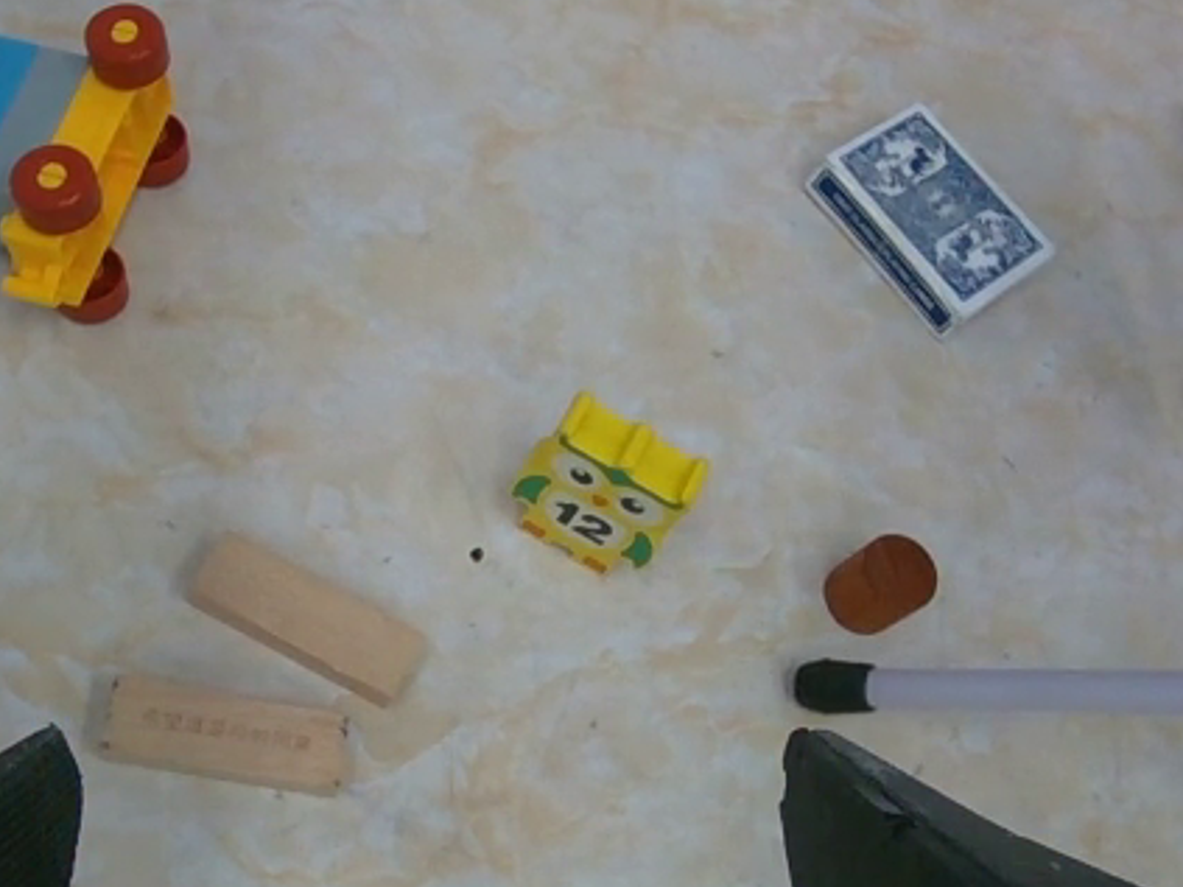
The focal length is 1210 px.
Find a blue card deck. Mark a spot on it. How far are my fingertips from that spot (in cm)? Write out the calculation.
Where the fingertips would meet: pixel (431, 762), depth ~ 14.9 cm
Blue card deck: pixel (901, 186), depth ~ 50.4 cm
Forward = object depth - fingertip depth = 50.4 - 14.9 = 35.5 cm
Right of the fingertips ~ 19.8 cm
Down from the fingertips ~ -19.5 cm
Distance = sqrt(forward**2 + right**2 + down**2) = sqrt(35.5**2 + 19.8**2 + (-19.5)**2) = 45.1 cm
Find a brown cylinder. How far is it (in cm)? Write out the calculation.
Pixel: (885, 583)
Edges: (831, 614), (929, 555)
Span in the image = sqrt((929 - 831)**2 + (614 - 555)**2) = 114 px
Actual span ~ 4.0 cm
Distance = focal length * actual span / span in the image = 1210 * 4.0 / 114 = 42.5 cm
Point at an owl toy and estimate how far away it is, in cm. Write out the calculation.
Pixel: (605, 485)
Edges: (534, 448), (669, 527)
Span in the image = sqrt((669 - 534)**2 + (527 - 448)**2) = 156 px
Actual span ~ 5.0 cm
Distance = focal length * actual span / span in the image = 1210 * 5.0 / 156 = 38.8 cm
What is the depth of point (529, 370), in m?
0.460
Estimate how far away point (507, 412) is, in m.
0.451
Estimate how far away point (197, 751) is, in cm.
37.4
